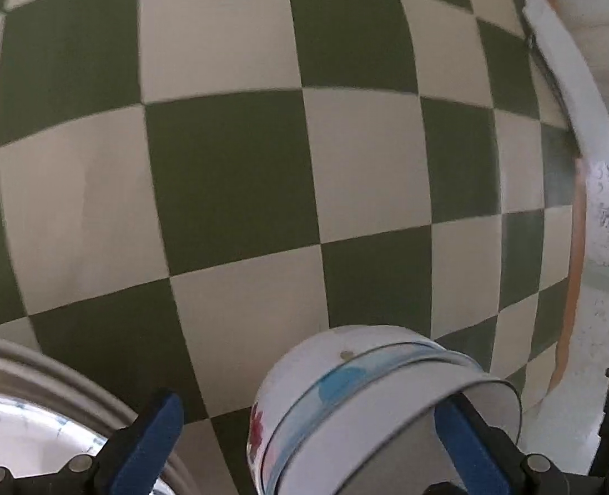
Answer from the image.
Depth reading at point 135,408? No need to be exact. Approximately 0.15 meters.
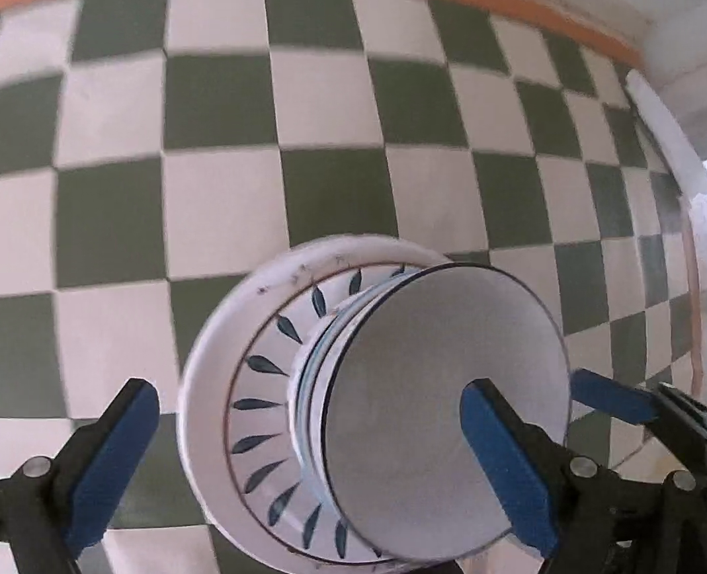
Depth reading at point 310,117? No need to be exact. Approximately 0.27 meters.
